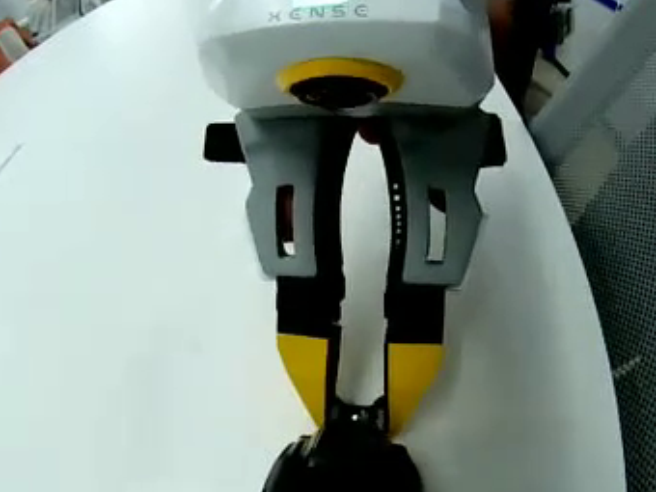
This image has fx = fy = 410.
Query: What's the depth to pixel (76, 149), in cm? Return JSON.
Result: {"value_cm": 37.5}
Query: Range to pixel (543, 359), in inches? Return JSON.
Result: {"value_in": 7.4}
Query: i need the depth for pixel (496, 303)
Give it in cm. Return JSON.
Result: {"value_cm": 21.2}
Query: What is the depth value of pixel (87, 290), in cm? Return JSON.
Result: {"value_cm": 23.9}
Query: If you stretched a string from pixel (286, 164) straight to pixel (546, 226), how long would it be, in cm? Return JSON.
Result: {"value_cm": 19.1}
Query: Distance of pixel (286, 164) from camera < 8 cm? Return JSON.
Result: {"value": false}
